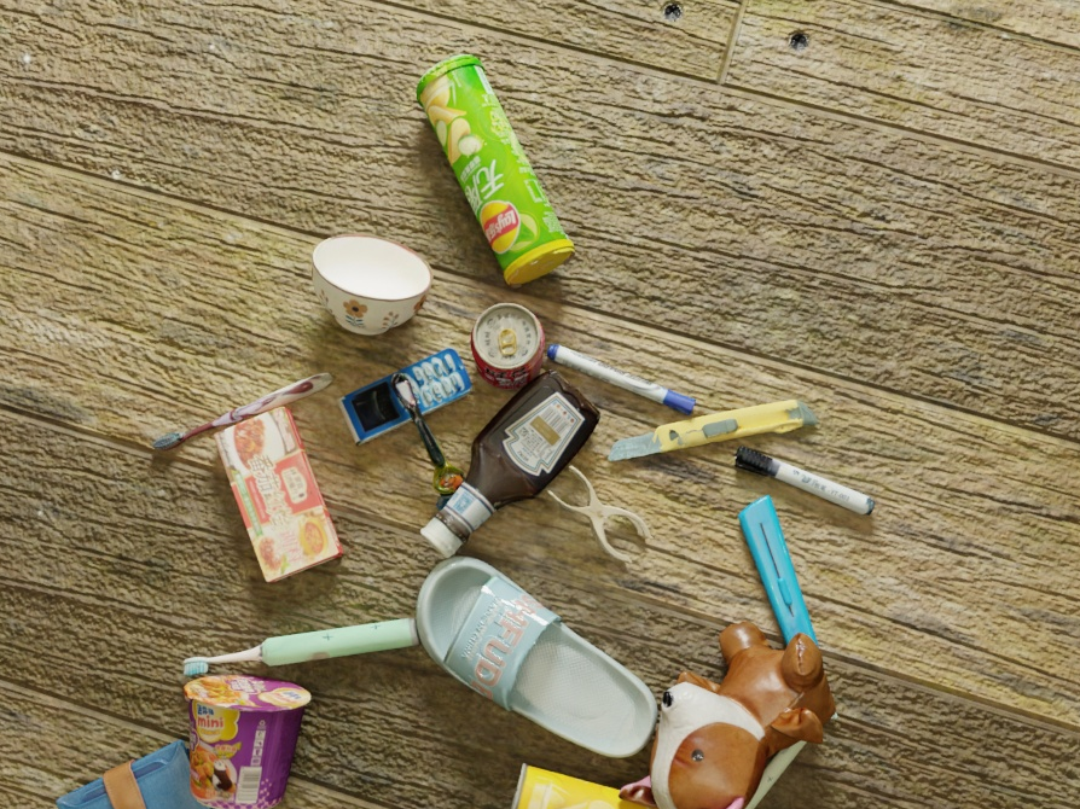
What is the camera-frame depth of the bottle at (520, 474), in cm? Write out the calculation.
Opposite edges: (428, 543), (579, 393)
Actual size parallel to the image plane ≈ 19.6 cm
Apparent size = √((579 - 428)² + (543 - 393)²) = 213 px
Focal length ≈ 1110 px
Distance from the camera = focal length × actual size / apparent size = 1110 × 19.6 / 213 = 102.1 cm
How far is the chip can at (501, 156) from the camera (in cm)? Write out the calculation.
Opposite edges: (440, 61), (547, 273)
Actual size parallel to the image plane ≈ 22.5 cm
Apparent size = √((547 - 440)² + (273 - 61)²) = 237 px
Distance from the camera = focal length × actual size / apparent size = 1110 × 22.5 / 237 = 105.4 cm
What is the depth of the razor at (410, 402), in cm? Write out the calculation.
Opposite edges: (397, 373), (447, 501)
Actual size parallel to the image plane ≈ 12.8 cm
Apparent size = √((447 - 397)² + (501 - 373)²) = 137 px
Distance from the camera = focal length × actual size / apparent size = 1110 × 12.8 / 137 = 103.7 cm
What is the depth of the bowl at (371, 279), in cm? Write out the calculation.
Opposite edges: (312, 281), (431, 281)
Actual size parallel to the image plane ≈ 11.2 cm
Apparent size = 431 - 312 = 119 px
Distance from the camera = focal length × actual size / apparent size = 1110 × 11.2 / 119 = 104.5 cm
